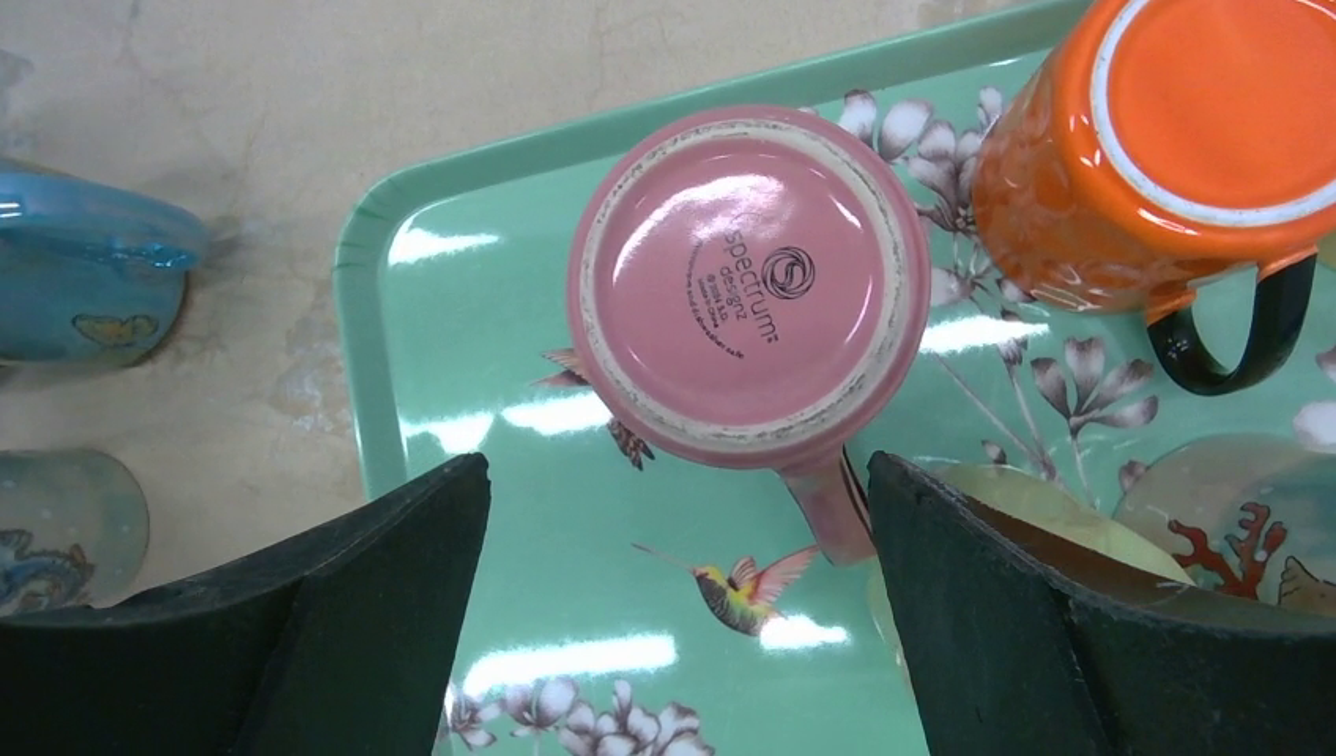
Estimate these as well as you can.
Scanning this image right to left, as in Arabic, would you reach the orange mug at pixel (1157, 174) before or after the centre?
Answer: before
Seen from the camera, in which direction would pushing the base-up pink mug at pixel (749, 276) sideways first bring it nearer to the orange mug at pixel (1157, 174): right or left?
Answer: right
